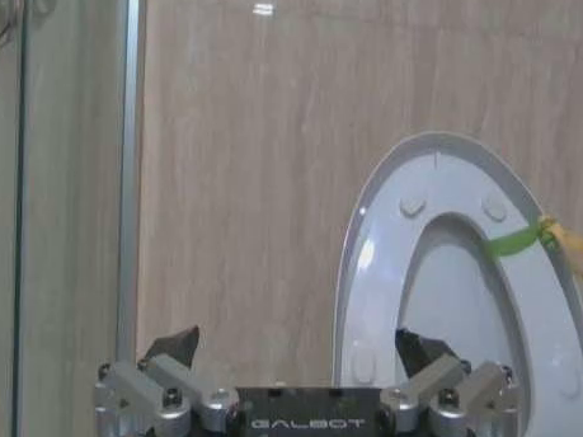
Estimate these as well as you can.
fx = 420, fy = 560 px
**Question:** Not the pixel distance, the real one: how far is the point at (306,113) from the point at (160,196)? Use mm. Number only.
**Answer:** 358

**Question:** Not the pixel distance, the real one: how far is the point at (57,189) from the point at (233,258)? Use mm. Number only.
**Answer:** 389

**Question:** Not the pixel distance, the real one: how far is the point at (111,26) from the point at (422,313)? Use mm. Number only.
**Answer:** 740

**Question:** is the point at (57,189) more distant from the lens than the point at (306,113)
Answer yes or no.
**Answer:** No

**Question:** Could you estimate how far the point at (131,40) is from the camera? Use mm. Number only.
**Answer:** 883

**Question:** please estimate depth for the point at (233,258)
Use mm. Number only.
**Answer:** 928

**Question:** Guess how far the point at (160,196) is from the lens. Use mm. Number only.
**Answer:** 929

**Question:** What distance separates the point at (422,313) from the camera? Use mm. Number only.
**Answer:** 677

